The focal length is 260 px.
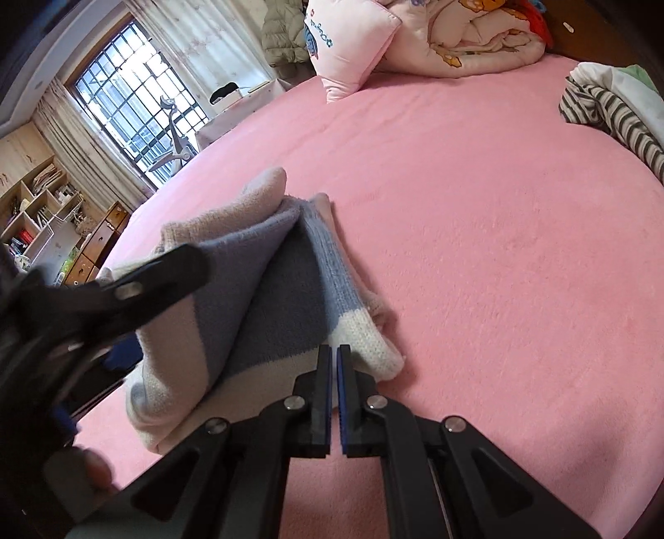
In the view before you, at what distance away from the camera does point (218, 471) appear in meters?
0.05

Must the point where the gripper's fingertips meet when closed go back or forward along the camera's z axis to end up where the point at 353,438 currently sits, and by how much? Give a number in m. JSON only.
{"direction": "back", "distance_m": 0.064}

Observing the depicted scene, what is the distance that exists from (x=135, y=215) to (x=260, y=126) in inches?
38.63

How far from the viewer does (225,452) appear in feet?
0.18

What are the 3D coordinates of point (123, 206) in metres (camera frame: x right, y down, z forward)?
(-2.057, -0.777, 1.766)

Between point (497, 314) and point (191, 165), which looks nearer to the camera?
point (497, 314)

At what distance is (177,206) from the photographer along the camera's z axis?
2.001ft

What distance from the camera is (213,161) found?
75.5 cm

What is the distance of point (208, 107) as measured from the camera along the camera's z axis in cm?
162.7

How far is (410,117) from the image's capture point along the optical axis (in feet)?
1.12

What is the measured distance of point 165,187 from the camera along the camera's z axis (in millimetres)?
1035

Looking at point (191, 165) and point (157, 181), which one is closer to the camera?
point (191, 165)

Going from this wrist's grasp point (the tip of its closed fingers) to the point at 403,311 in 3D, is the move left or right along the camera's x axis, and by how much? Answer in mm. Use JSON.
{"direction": "right", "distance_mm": 43}

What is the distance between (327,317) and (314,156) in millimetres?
328

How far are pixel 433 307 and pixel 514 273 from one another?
0.197 feet

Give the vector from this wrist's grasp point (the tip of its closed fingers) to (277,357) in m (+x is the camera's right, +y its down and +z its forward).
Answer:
(-0.034, 0.006, 0.014)

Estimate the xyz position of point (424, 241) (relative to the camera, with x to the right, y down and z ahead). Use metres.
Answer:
(0.069, -0.034, 0.183)

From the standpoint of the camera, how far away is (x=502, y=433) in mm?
88

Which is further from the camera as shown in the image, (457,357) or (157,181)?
(157,181)

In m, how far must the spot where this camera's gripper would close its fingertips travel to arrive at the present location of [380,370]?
0.03

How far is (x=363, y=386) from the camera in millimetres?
90

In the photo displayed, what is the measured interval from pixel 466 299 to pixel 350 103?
58.0cm

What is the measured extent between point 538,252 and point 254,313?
0.654 feet

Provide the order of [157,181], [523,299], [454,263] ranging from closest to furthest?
[523,299]
[454,263]
[157,181]

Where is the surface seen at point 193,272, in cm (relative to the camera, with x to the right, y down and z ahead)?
(-4.4, -0.4, 7.1)

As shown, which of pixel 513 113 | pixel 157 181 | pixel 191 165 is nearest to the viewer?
pixel 513 113

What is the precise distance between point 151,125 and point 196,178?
6.446ft
